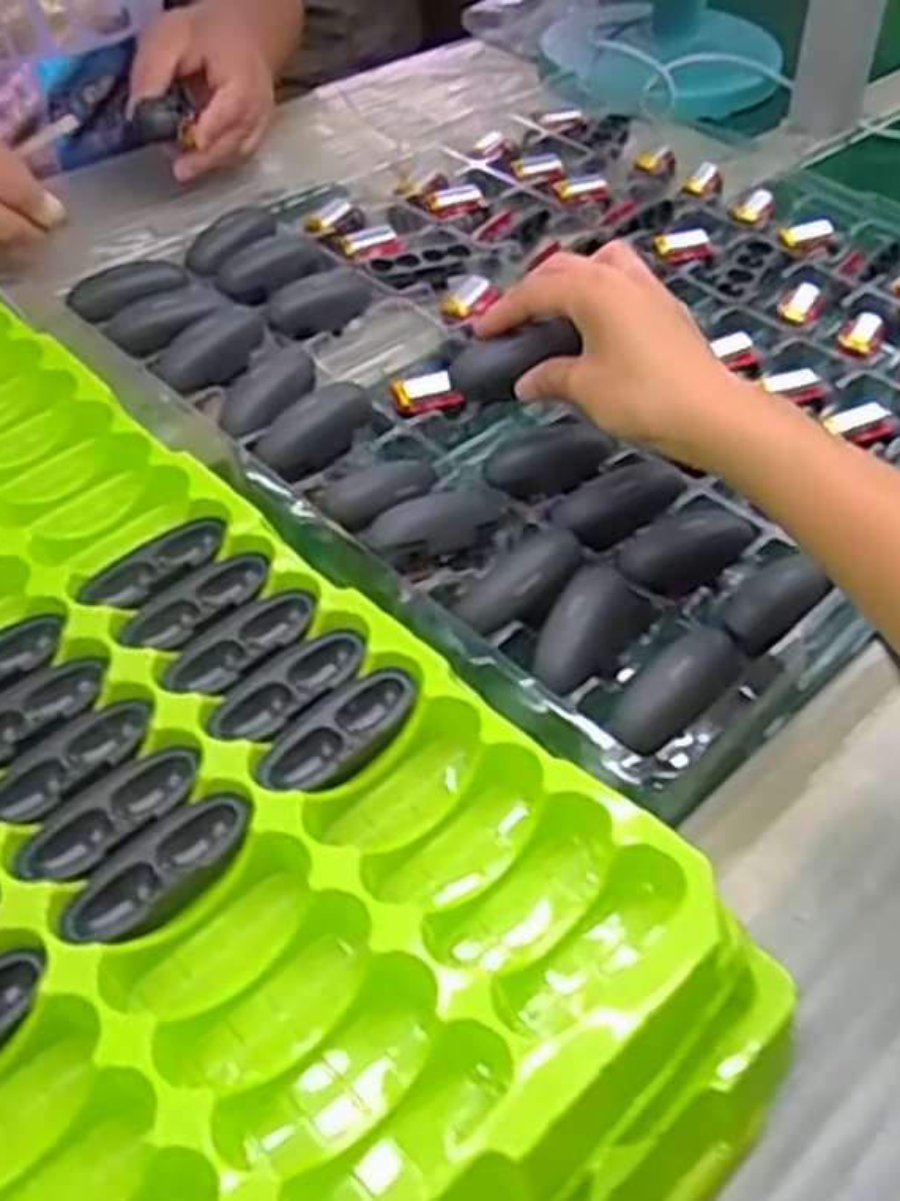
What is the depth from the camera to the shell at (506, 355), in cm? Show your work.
Opposite edges: (450, 379), (582, 344)
Real size across the view ≈ 6.2 cm
Size in the image = √((582 − 450)² + (379 − 344)²) = 137 px
Focal length ≈ 1080 px
Distance = focal length × real size ÷ size in the image = 1080 × 6.2 ÷ 137 = 48.9 cm
